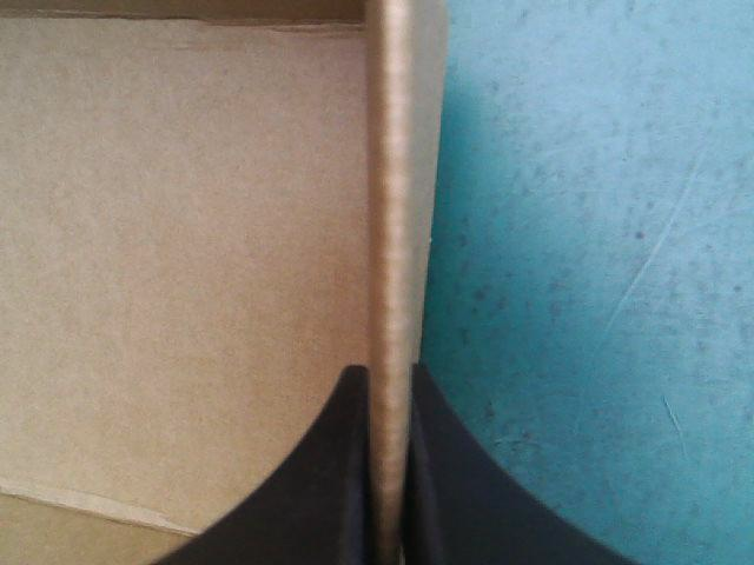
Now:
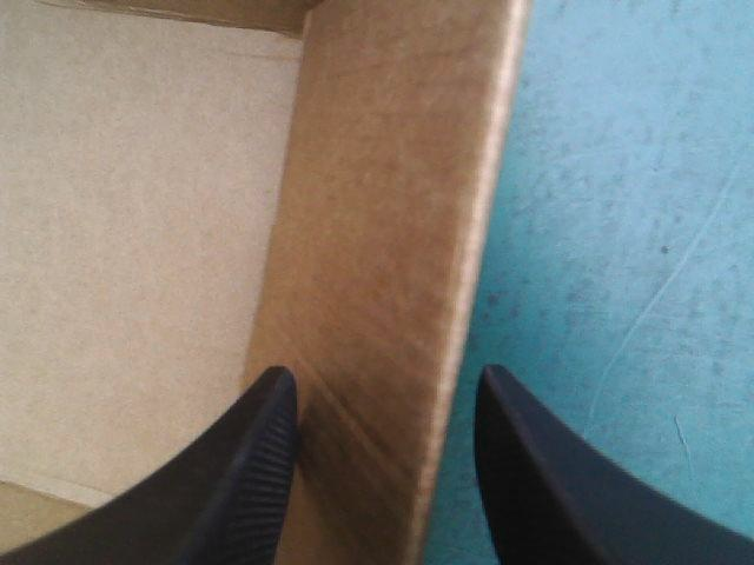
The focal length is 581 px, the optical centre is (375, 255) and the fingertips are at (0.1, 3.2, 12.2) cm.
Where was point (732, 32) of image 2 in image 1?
[687, 25]
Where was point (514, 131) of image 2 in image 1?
[488, 134]
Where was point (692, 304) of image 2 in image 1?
[670, 285]
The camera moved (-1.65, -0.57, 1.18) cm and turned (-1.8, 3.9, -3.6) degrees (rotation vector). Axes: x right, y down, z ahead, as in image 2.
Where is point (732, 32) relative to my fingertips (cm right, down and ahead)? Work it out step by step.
Same point in image 1: (687, 25)
Lens distortion: small
Corrected for the turn = (687, 25) rotated by (1.8, -3.9, 3.6) degrees = (655, 30)
Disparity in x = 655 - 732 = -77 px
Pixels from centre = 655 - 375 = 280 px
Depth = (focal length * move right - pixels from centre * move ahead) / disparity = (581 * (-1.65) - 280 * 1.18) / (-77) = (-958.65 - 330.4) / (-77) = -1289.05 / (-77) = 16.7 cm
Right of the camera = (x - centre x) * depth / focal length = (732 - 375) * 16.7 / 581 = 10.3 cm
Down from the camera = (y - centre y) * depth / focal length = (32 - 255) * 16.7 / 581 = -6.4 cm
Offset = (right, down, depth) - fingertips = (10.3, -6.4, 16.7) - (0.1, 3.2, 12.2) = (10.2, -9.6, 4.5) cm
Between the fingers? no
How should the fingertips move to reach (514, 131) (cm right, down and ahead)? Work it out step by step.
Same point in image 1: (488, 134)
Lens distortion: small
Corrected for the turn = (488, 134) rotated by (1.8, -3.9, 3.6) degrees = (456, 122)
Disparity in x = 456 - 514 = -58 px
Pixels from centre = 456 - 375 = 81 px
Depth = (focal length * move right - pixels from centre * move ahead) / disparity = (581 * (-1.65) - 81 * 1.18) / (-58) = (-958.65 - 95.58) / (-58) = -1054.23 / (-58) = 18.2 cm
Right of the camera = (x - centre x) * depth / focal length = (514 - 375) * 18.2 / 581 = 4.4 cm
Down from the camera = (y - centre y) * depth / focal length = (131 - 255) * 18.2 / 581 = -3.9 cm
Offset = (right, down, depth) - fingertips = (4.4, -3.9, 18.2) - (0.1, 3.2, 12.2) = (4.3, -7.1, 6.0) cm
Between the fingers? no
